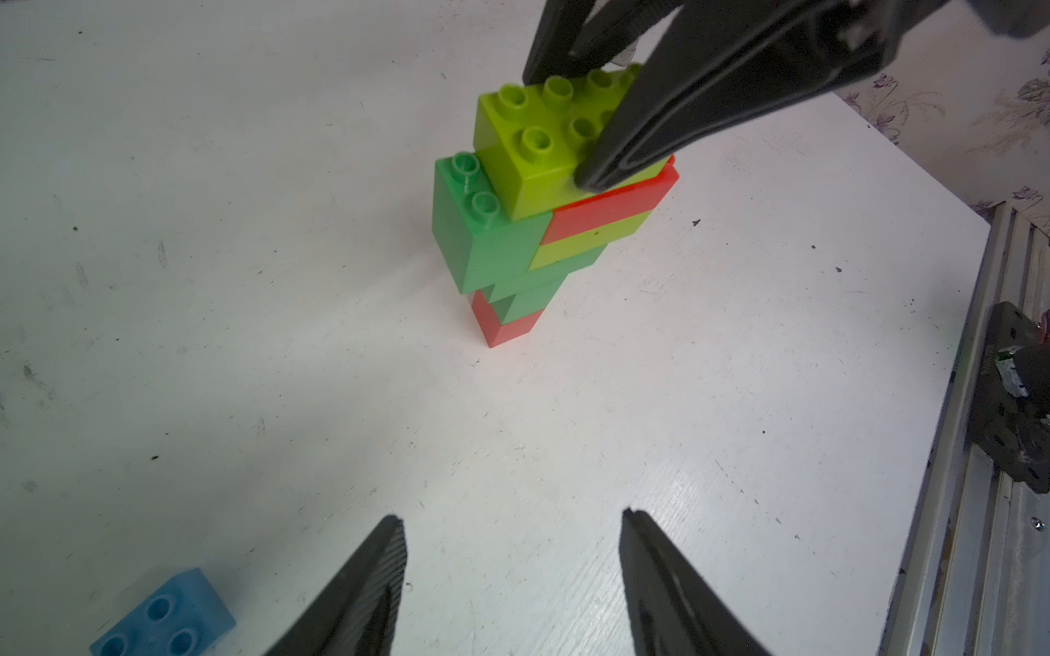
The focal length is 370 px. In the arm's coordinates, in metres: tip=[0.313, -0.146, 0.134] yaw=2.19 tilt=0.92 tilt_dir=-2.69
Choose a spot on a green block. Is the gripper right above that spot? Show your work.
Green block: at (486, 247)
Going straight down, the gripper lands at: (472, 517)
Error right in the image ≈ -0.011 m (as if seen from straight overhead; perspective puts the point's pixel right of the landing spot)
Error up in the image ≈ 0.081 m
Image right, in the arm's axes = (cos(yaw), sin(yaw)) = (cos(2.19), sin(2.19)) = (-0.580, 0.814)
Image up, in the arm's axes = (-sin(yaw), cos(yaw)) = (-0.814, -0.580)
Move = error right × image right + error up × image up = -0.011 × (-0.580, 0.814) + 0.081 × (-0.814, -0.580) = (-0.060, -0.056) m
Goal = tip + move = (0.313, -0.146) + (-0.060, -0.056) = (0.253, -0.202) m
Length of the move = √((-0.060)² + (-0.056)²) = 0.082 m
Lined up (within 0.02 m)? 0.082 ≥ 0.02, so no
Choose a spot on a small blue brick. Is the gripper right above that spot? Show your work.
Small blue brick: at (180, 620)
Going straight down, the gripper lands at: (472, 517)
Error right in the image ≈ -0.120 m
Error up in the image ≈ -0.035 m
Image right, in the arm's axes = (cos(yaw), sin(yaw)) = (cos(2.19), sin(2.19)) = (-0.580, 0.814)
Image up, in the arm's axes = (-sin(yaw), cos(yaw)) = (-0.814, -0.580)
Move = error right × image right + error up × image up = -0.120 × (-0.580, 0.814) + (-0.035) × (-0.814, -0.580) = (0.098, -0.077) m
Goal = tip + move = (0.313, -0.146) + (0.098, -0.077) = (0.411, -0.223) m
Length of the move = √(0.098² + (-0.077)²) = 0.125 m
Lined up (within 0.02 m)? 0.125 ≥ 0.02, so no
